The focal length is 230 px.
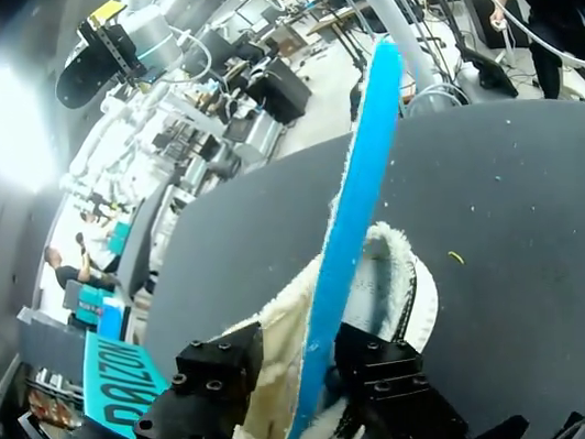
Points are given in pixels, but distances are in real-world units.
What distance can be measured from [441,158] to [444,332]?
0.442 feet

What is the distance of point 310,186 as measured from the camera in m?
0.256

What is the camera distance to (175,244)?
505 mm

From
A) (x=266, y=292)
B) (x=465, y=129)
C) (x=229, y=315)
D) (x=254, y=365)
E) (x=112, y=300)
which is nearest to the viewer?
(x=254, y=365)

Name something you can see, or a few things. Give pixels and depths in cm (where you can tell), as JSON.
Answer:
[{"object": "blue insole", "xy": [353, 193], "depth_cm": 6.8}, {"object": "shoe", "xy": [393, 282]}]

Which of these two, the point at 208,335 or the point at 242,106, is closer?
the point at 208,335

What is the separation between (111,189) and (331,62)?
3231 millimetres

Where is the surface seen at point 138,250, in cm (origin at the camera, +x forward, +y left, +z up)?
(96.5, 77.1, -13.2)

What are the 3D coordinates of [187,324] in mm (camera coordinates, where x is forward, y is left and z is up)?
(310, 167, -159)

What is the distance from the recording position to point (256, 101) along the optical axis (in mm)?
1954

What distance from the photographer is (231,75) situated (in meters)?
1.843

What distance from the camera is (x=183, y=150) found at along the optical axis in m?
3.529

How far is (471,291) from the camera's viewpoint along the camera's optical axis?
0.348 feet

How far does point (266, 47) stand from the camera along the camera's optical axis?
3.320 meters

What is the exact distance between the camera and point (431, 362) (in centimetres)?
10.2

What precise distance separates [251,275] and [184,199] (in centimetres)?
110.0

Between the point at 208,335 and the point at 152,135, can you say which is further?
the point at 152,135

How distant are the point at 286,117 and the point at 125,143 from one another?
58.15 inches
